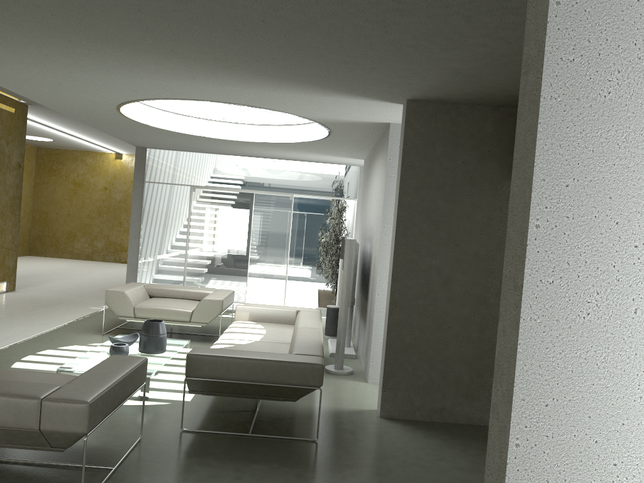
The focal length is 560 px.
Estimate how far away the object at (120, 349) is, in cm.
526.1
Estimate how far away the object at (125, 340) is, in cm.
564.4
